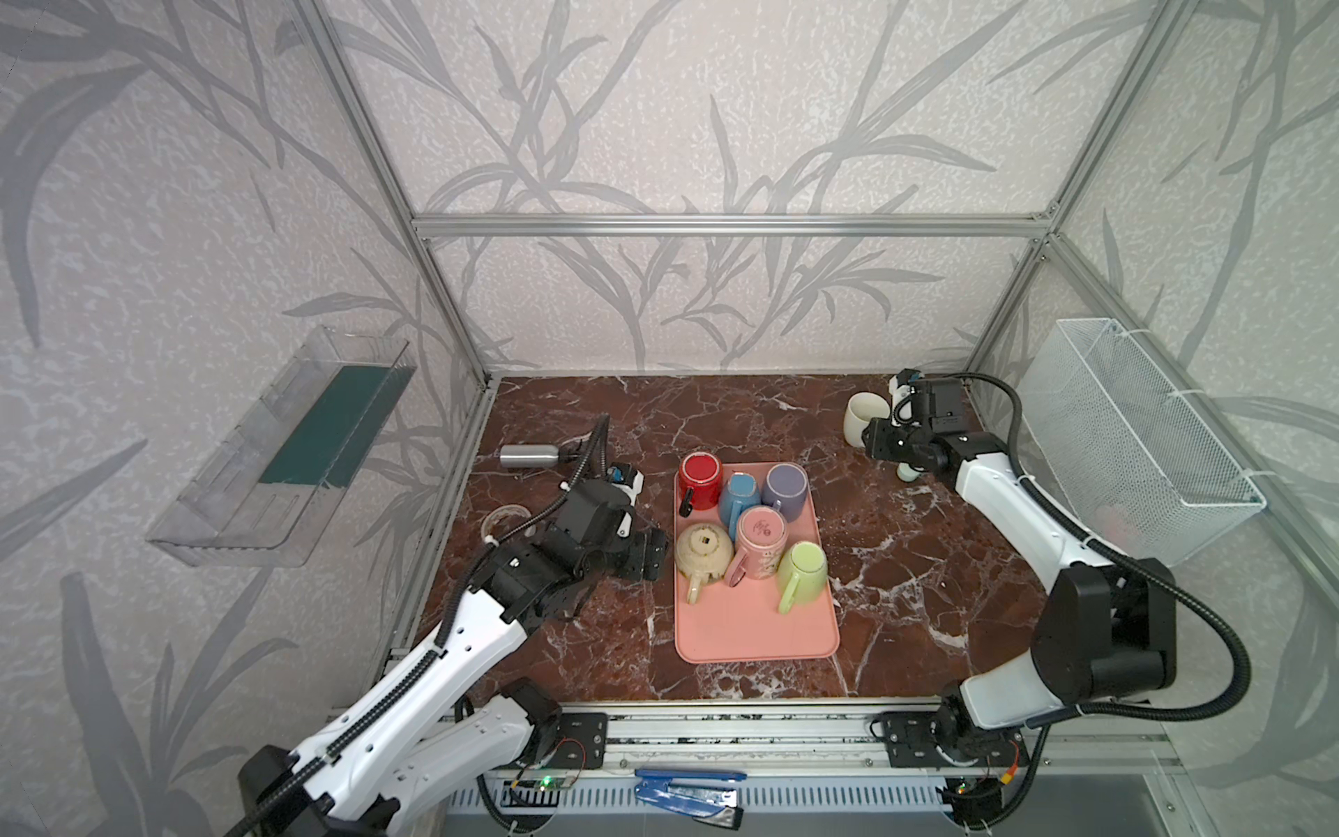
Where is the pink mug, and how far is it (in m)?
(761, 527), 0.854 m
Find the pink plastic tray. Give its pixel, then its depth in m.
(805, 528), 0.982 m
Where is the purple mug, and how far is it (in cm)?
(786, 483), 94.6 cm
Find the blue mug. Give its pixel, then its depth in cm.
(740, 489), 91.0 cm
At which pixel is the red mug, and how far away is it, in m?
(700, 471), 0.961 m
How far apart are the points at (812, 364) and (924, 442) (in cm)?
62.6
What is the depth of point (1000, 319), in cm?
112.6
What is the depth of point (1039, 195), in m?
0.944
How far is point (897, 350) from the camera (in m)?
1.250
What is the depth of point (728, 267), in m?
1.071
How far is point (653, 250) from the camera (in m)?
1.035
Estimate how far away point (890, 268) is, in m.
1.073
